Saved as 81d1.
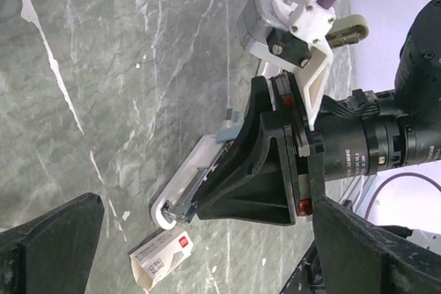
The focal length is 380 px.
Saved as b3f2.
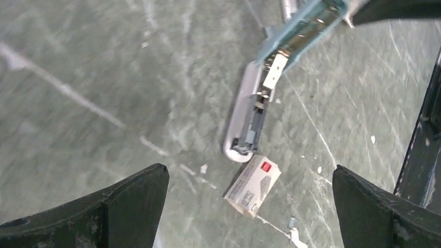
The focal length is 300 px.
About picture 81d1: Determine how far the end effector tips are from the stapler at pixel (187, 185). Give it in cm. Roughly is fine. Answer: 21 cm
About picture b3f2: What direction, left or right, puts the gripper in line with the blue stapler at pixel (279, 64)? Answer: right
